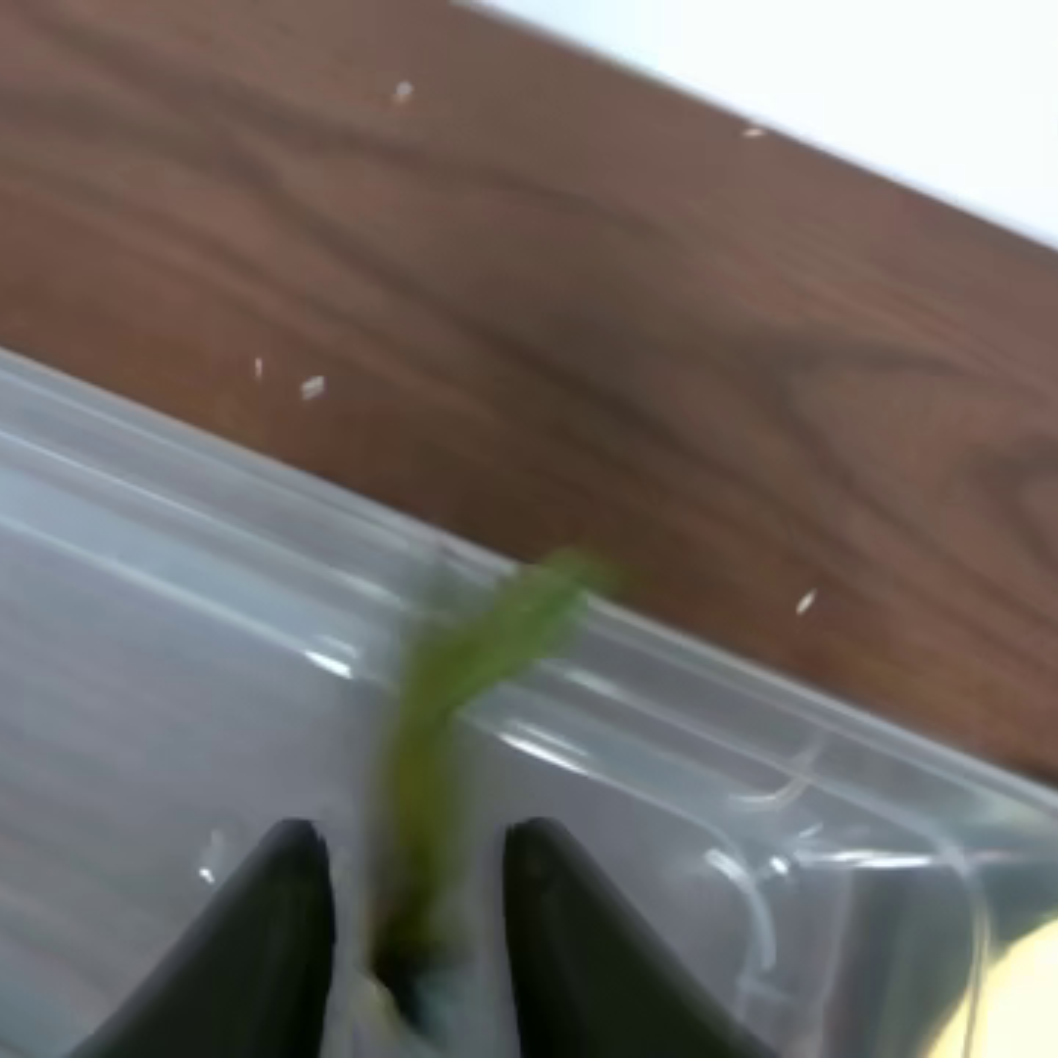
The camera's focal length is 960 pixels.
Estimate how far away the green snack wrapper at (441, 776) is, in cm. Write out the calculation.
Actual size ≈ 11.5 cm
Endpoints: (370, 965), (522, 564)
Size in pixels = √((522 - 370)² + (965 - 564)²) = 429 px
Distance = focal length × actual size / size in pixels = 960 × 11.5 / 429 = 25.7 cm
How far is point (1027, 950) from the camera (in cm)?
24.3
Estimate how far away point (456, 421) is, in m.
0.294
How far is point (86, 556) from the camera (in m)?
0.265
